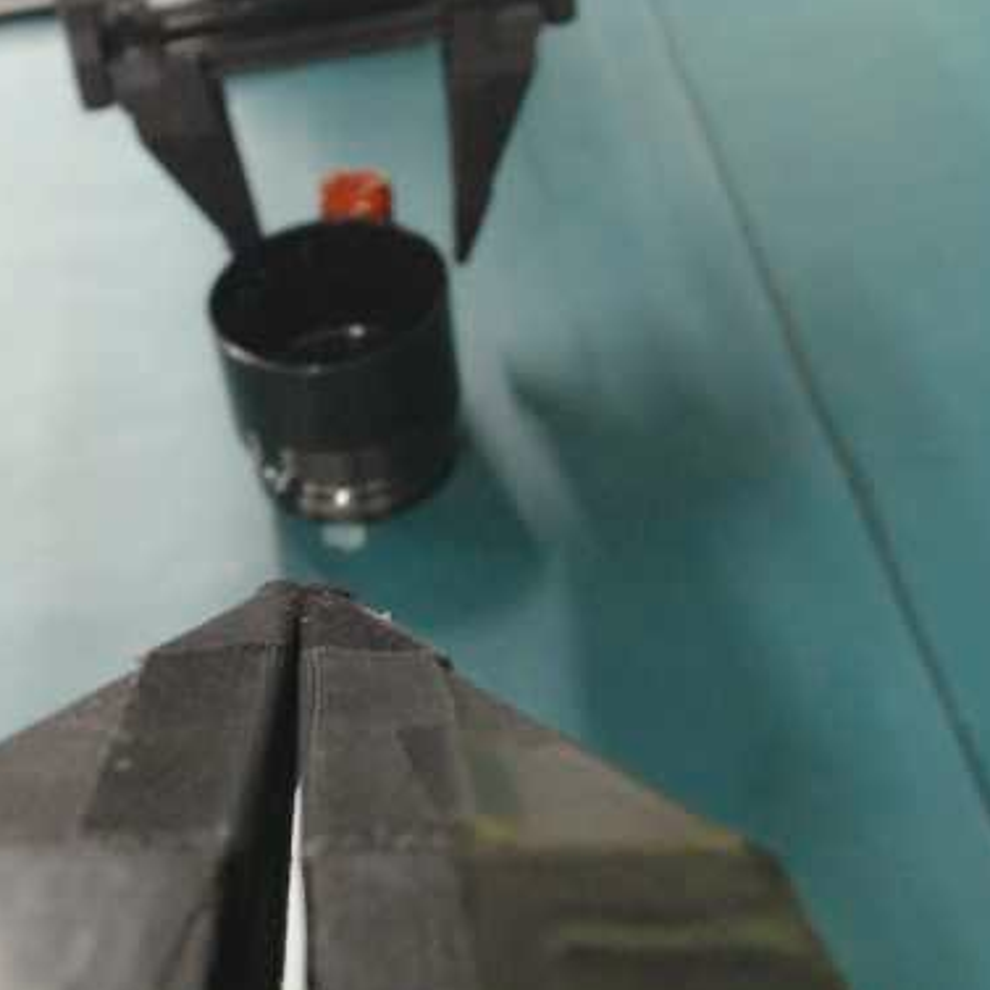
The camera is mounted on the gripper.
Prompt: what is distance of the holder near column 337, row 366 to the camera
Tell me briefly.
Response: Measured from the camera, the holder near column 337, row 366 is 45.8 centimetres away.

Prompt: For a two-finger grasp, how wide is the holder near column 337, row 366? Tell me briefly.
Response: The width across the holder near column 337, row 366 works out to 6.8 centimetres.

